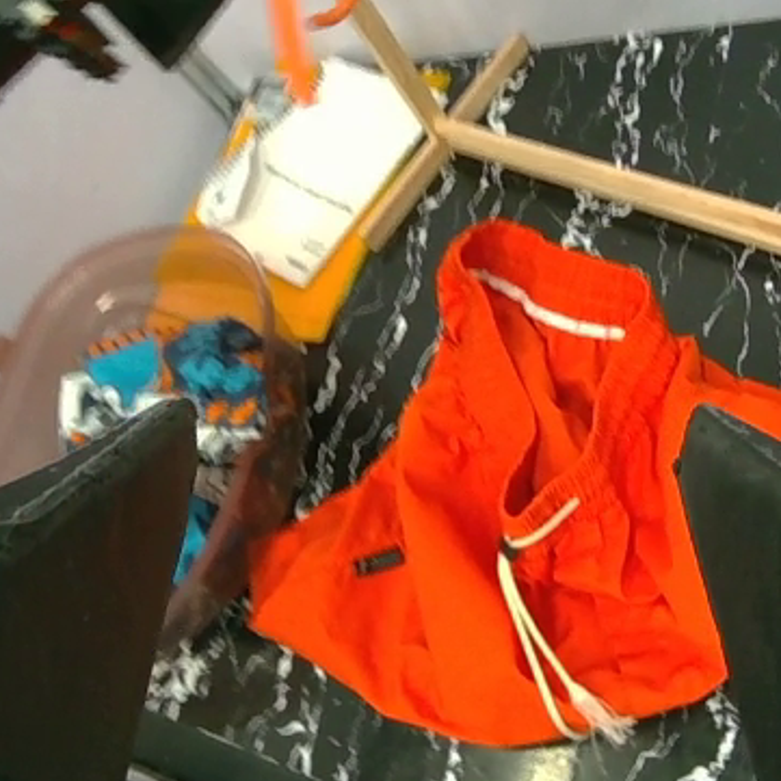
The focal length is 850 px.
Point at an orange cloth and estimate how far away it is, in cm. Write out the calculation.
Location: (544, 427)
Edges: (515, 744), (712, 364)
Span in the image = √((712 − 515)² + (744 − 364)²) = 428 px
True span ≈ 28.8 cm
Distance = focal length × true span / span in the image = 850 × 28.8 / 428 = 57.2 cm
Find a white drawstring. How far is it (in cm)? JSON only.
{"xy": [596, 712], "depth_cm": 49.4}
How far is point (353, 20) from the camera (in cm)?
71.9
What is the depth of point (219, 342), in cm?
64.0
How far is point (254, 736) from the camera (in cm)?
64.0
